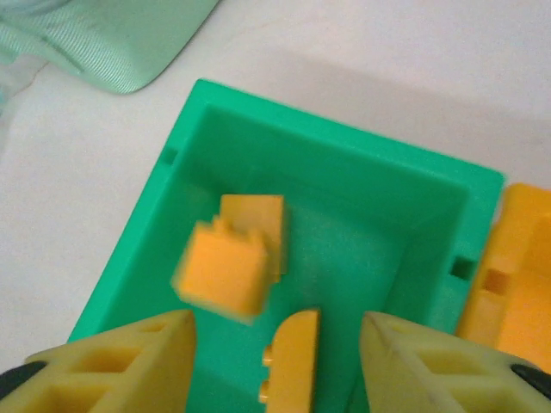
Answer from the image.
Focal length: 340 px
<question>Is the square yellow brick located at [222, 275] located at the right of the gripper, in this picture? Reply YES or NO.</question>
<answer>NO</answer>
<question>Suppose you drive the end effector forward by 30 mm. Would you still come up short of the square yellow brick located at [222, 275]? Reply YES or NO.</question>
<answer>YES</answer>
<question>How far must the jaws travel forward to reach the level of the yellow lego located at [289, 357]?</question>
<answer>Approximately 36 mm.</answer>
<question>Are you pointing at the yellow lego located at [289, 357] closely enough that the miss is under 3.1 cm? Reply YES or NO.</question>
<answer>NO</answer>
